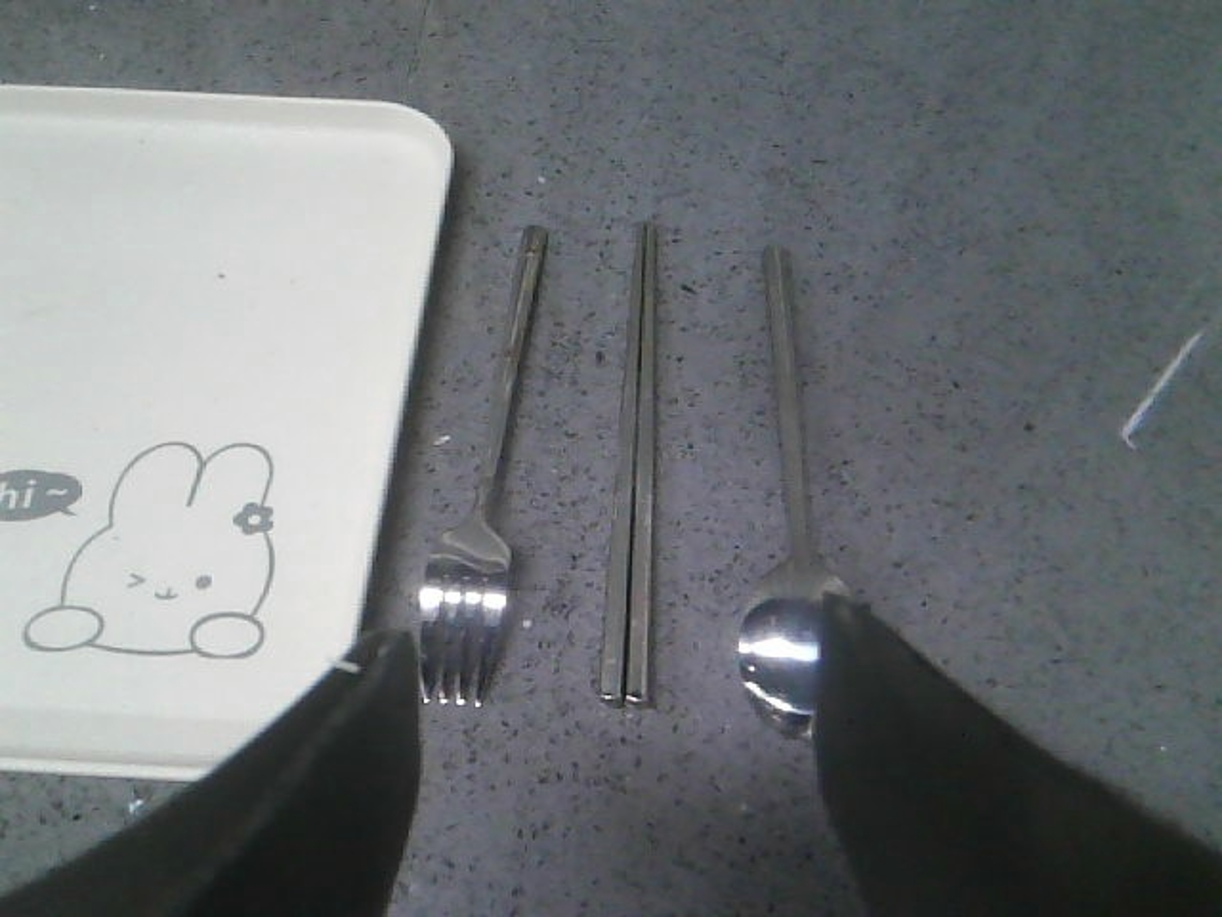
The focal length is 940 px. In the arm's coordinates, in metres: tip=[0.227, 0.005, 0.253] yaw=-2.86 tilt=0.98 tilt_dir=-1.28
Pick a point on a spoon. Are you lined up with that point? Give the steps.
Spoon: at (778, 639)
Where the gripper would land if lowered straight down: (648, 903)
Gap right in the image ≈ 0.040 m
Gap up in the image ≈ 0.067 m
Image right, in the arm's axes = (cos(yaw), sin(yaw)) = (cos(-2.86), sin(-2.86)) = (-0.961, -0.278)
Image up, in the arm's axes = (-sin(yaw), cos(yaw)) = (0.278, -0.961)
Move = gap right * image right + gap up * image up = 0.040 * (-0.961, -0.278) + 0.067 * (0.278, -0.961) = (-0.020, -0.076) m
Target = tip + move = (0.227, 0.005) + (-0.020, -0.076) = (0.207, -0.071) m
Distance to move = sqrt((-0.020)^2 + (-0.076)^2) = 0.079 m
Lined up (within 0.02 m)? 0.079 >= 0.02, so no
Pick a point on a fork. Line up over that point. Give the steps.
Fork: at (464, 593)
Where the gripper would land if lowered straight down: (648, 903)
Gap right in the image ≈ -0.051 m
Gap up in the image ≈ 0.082 m
Image right, in the arm's axes = (cos(yaw), sin(yaw)) = (cos(-2.86), sin(-2.86)) = (-0.961, -0.278)
Image up, in the arm's axes = (-sin(yaw), cos(yaw)) = (0.278, -0.961)
Move = gap right * image right + gap up * image up = -0.051 * (-0.961, -0.278) + 0.082 * (0.278, -0.961) = (0.072, -0.065) m
Target = tip + move = (0.227, 0.005) + (0.072, -0.065) = (0.299, -0.060) m
Distance to move = sqrt(0.072^2 + (-0.065)^2) = 0.097 m
Already lined up (within 0.02 m)? 0.097 >= 0.02, so no
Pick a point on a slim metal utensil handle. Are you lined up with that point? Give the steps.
Slim metal utensil handle: at (531, 247)
Where the gripper would land if lowered straight down: (648, 903)
Gap right in the image ≈ -0.035 m
Gap up in the image ≈ 0.225 m
Image right, in the arm's axes = (cos(yaw), sin(yaw)) = (cos(-2.86), sin(-2.86)) = (-0.961, -0.278)
Image up, in the arm's axes = (-sin(yaw), cos(yaw)) = (0.278, -0.961)
Move = gap right * image right + gap up * image up = -0.035 * (-0.961, -0.278) + 0.225 * (0.278, -0.961) = (0.096, -0.206) m
Target = tip + move = (0.227, 0.005) + (0.096, -0.206) = (0.323, -0.201) m
Distance to move = sqrt(0.096^2 + (-0.206)^2) = 0.227 m
Lined up (within 0.02 m)? 0.227 >= 0.02, so no
